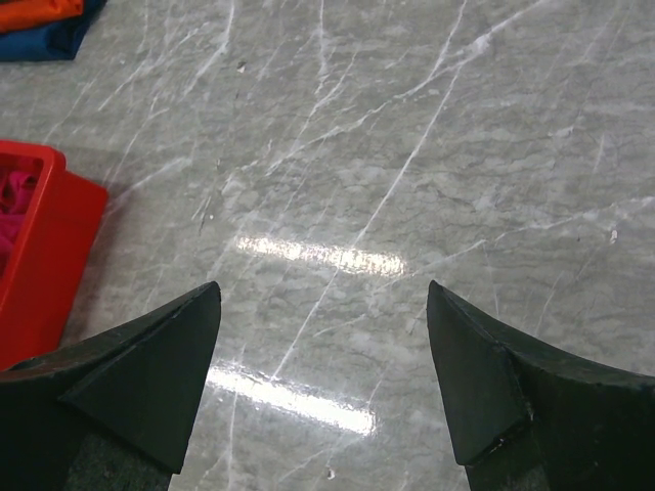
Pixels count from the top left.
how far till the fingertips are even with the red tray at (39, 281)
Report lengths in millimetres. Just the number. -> 129
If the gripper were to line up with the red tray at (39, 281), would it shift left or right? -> left
